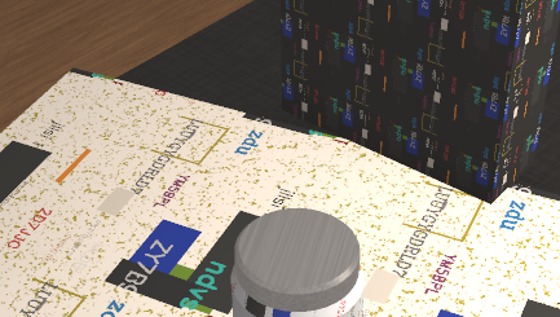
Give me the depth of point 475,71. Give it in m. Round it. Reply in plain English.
The picture puts point 475,71 at a depth of 0.63 meters.

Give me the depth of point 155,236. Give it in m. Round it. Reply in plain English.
The picture puts point 155,236 at a depth of 0.66 meters.

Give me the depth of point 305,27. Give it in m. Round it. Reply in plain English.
The picture puts point 305,27 at a depth of 0.71 meters.

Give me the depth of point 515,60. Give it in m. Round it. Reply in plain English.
The picture puts point 515,60 at a depth of 0.61 meters.

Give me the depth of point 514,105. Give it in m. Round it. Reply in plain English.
The picture puts point 514,105 at a depth of 0.64 meters.

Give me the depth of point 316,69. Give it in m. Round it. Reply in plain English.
The picture puts point 316,69 at a depth of 0.72 meters.

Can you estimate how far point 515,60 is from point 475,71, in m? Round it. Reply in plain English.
The estimated distance from point 515,60 to point 475,71 is 0.03 meters.

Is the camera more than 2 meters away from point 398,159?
No

